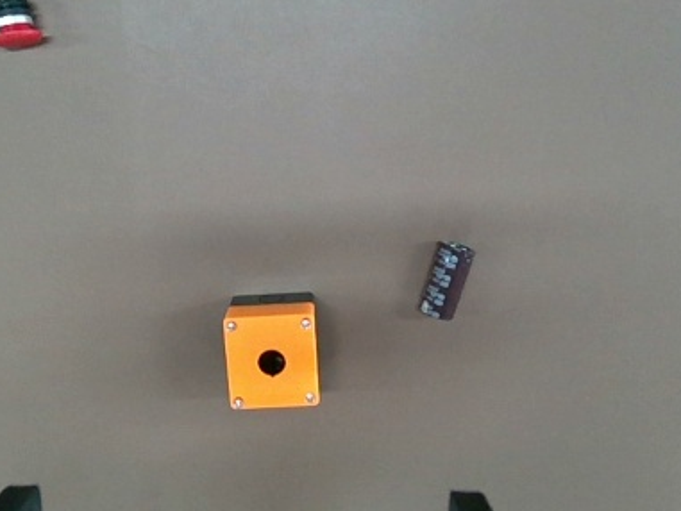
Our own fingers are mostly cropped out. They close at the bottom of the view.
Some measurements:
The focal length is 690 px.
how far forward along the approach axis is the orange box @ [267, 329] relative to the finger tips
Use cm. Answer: Approx. 38.0cm.
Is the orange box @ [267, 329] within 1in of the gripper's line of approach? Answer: no
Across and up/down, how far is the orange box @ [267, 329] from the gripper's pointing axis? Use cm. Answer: 1.0cm left, 4.2cm down.
